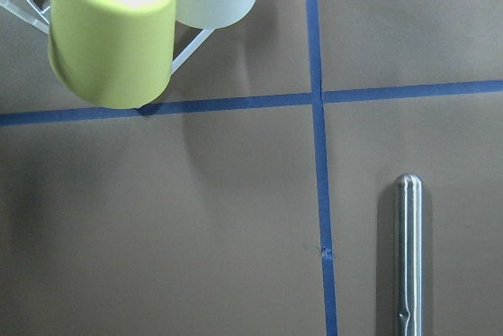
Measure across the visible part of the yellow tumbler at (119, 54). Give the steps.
Real size ≈ 7.1 cm
Opposite edges: (49, 54), (172, 54)
Apparent size = 172 - 49 = 123 px
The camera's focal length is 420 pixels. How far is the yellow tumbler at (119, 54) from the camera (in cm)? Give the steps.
Depth = focal length × real size / apparent size = 420 × 7.1 / 123 = 24.2 cm
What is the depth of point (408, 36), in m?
0.355
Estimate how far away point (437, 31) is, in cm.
35.5
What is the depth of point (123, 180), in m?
0.361
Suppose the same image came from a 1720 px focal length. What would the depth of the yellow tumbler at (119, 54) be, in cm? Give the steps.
Depth = focal length × real size / apparent size = 1720 × 7.1 / 123 = 99.3 cm
